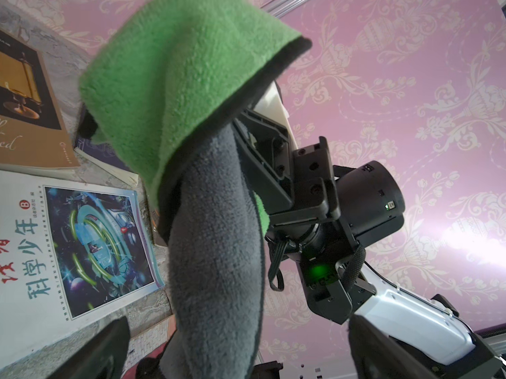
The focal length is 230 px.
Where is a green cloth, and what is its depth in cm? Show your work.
Position in the image: (188, 49)
Edges: (119, 30), (215, 110)
Apparent span = sqrt((215 - 119)^2 + (110 - 30)^2) = 125 px
Real span: about 4.7 cm
Depth = focal length * real span / apparent span = 230 * 4.7 / 125 = 8.6 cm
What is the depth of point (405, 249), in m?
0.648
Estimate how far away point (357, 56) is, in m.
0.643
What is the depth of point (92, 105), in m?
0.093
